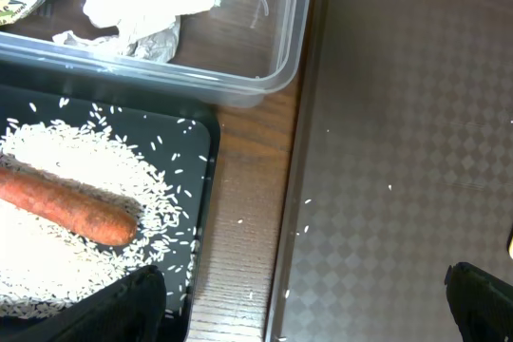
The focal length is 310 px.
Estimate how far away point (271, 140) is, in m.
0.267
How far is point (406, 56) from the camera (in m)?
0.292
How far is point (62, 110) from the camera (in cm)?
23.2
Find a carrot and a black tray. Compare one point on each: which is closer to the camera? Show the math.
Carrot: pixel (88, 217), depth ≈ 21.1 cm
Black tray: pixel (154, 110), depth ≈ 24.5 cm
Depths: 21.1 < 24.5
Closer to the camera: carrot
